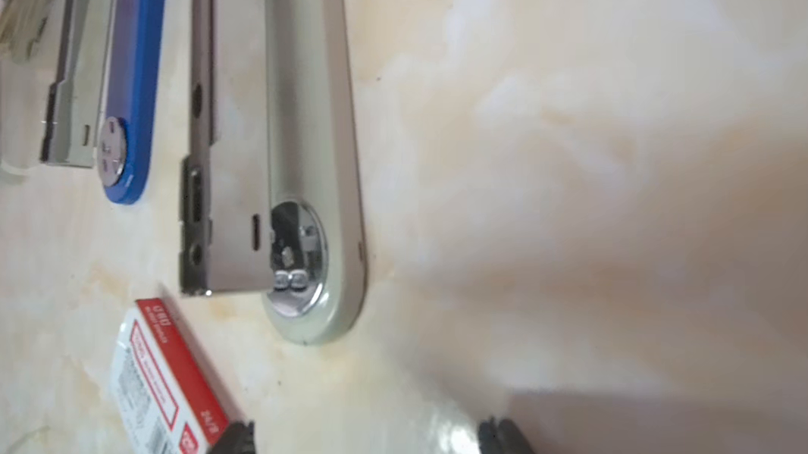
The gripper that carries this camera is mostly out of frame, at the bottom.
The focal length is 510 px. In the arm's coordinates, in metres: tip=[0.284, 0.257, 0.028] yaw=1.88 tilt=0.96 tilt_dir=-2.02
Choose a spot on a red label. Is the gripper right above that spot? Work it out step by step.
Red label: at (145, 358)
Spot straight below the gripper: (433, 420)
Offset right in the image ≈ -0.118 m
Offset up in the image ≈ -0.004 m
Image right, in the arm's axes = (cos(yaw), sin(yaw)) = (cos(1.88), sin(1.88)) = (-0.304, 0.953)
Image up, in the arm's axes = (-sin(yaw), cos(yaw)) = (-0.953, -0.304)
Move = offset right · image right + offset up · image up = -0.118 · (-0.304, 0.953) + (-0.004) · (-0.953, -0.304) = (0.040, -0.111) m
Goal = tip + move = (0.284, 0.257) + (0.040, -0.111) = (0.324, 0.146) m
Distance to move = √(0.040² + (-0.111)²) = 0.118 m
Lined up (within 0.02 m)? 0.118 ≥ 0.02, so no
